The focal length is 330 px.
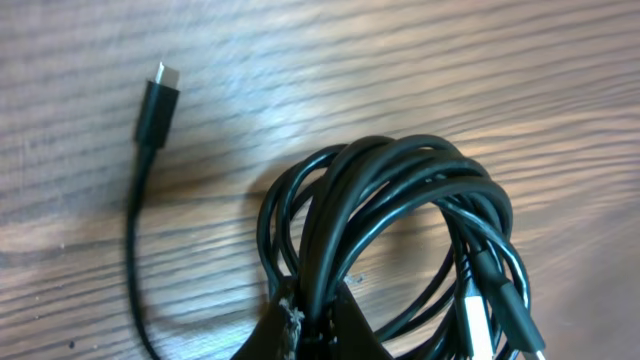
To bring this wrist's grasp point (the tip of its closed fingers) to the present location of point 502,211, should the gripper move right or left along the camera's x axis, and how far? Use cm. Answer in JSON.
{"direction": "right", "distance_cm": 6.6}

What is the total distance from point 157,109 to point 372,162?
88 millimetres

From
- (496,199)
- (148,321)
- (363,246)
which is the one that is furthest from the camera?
(148,321)

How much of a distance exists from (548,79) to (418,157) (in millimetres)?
154

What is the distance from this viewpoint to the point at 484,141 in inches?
7.14

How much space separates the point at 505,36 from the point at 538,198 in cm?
9.9

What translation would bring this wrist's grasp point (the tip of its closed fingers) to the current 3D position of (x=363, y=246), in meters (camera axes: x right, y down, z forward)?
(0.012, -0.016, -0.007)

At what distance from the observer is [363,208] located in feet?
0.30

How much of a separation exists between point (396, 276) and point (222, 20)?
14.6 cm

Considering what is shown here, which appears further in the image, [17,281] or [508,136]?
[508,136]

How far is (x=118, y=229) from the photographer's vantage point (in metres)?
0.13

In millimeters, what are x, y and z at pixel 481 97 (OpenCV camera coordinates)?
(88, -46, 178)

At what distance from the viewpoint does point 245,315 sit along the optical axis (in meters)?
0.15

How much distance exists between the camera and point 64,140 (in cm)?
11.7

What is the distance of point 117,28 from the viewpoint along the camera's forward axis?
0.12m

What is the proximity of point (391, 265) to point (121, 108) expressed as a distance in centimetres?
14.1

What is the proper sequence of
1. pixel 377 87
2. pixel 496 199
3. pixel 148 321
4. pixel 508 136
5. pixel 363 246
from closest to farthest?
pixel 363 246, pixel 496 199, pixel 148 321, pixel 377 87, pixel 508 136

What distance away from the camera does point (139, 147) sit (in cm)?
12.5

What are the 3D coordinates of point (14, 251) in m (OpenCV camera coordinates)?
(-0.110, 0.025, 0.115)

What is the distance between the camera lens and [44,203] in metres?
0.12

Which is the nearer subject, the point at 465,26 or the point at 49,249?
the point at 49,249

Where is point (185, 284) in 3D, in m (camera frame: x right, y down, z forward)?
(-0.057, 0.044, 0.136)

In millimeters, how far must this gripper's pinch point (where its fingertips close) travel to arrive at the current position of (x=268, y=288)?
57

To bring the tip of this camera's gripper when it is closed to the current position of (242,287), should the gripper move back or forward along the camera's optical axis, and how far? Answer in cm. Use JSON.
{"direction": "forward", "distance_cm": 4.9}

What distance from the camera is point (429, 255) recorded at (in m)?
0.18

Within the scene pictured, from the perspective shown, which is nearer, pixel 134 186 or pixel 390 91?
pixel 134 186

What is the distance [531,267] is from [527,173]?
0.200 feet
